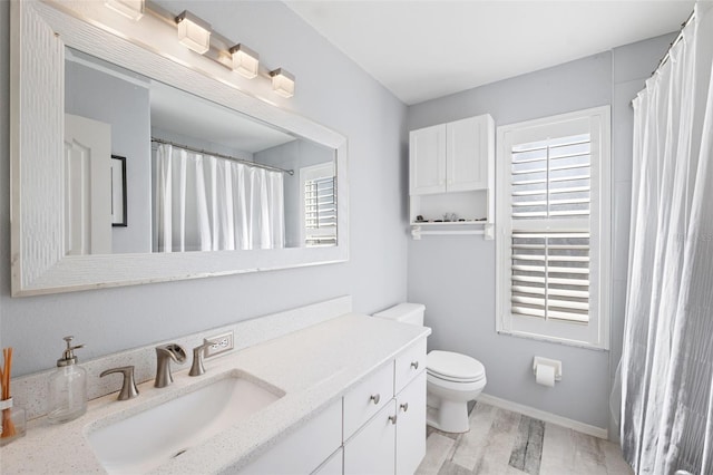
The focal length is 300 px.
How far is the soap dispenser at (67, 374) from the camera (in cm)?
80.8
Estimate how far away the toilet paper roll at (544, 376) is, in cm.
210.4
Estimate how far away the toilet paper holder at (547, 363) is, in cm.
216.0
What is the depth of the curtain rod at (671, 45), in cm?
133.7
